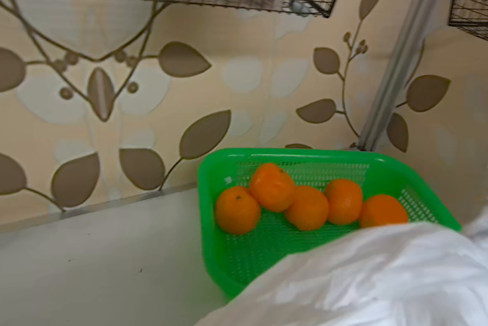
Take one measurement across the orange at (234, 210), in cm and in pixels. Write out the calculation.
Real size: about 7.1 cm
Opposite edges: (221, 193), (251, 230)
Size in the image = sqrt((251 - 221)^2 + (230 - 193)^2) = 48 px
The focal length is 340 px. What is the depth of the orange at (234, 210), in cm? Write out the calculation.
Distance = focal length * real size / size in the image = 340 * 7.1 / 48 = 50.3 cm
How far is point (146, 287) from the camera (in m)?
0.461
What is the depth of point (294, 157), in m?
0.572
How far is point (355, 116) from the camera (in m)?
0.787
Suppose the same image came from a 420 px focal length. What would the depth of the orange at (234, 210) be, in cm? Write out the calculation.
Distance = focal length * real size / size in the image = 420 * 7.1 / 48 = 62.1 cm
